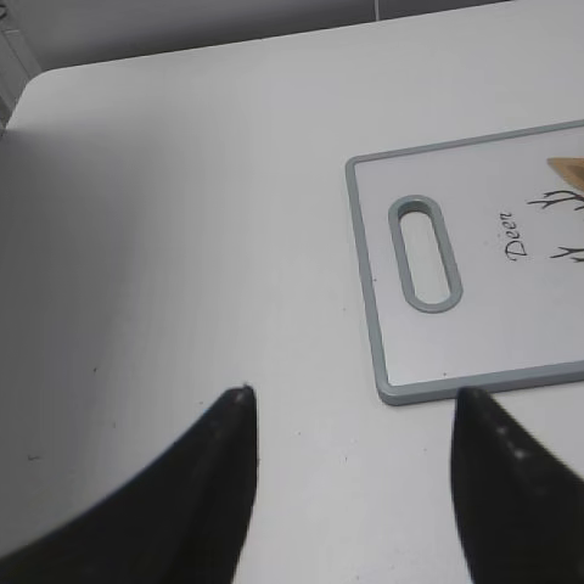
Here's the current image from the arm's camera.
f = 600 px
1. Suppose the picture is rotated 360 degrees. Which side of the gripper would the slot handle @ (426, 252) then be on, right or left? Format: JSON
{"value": "right"}
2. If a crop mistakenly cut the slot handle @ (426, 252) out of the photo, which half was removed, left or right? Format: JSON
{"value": "right"}
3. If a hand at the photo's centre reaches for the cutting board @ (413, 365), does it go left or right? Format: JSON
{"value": "right"}
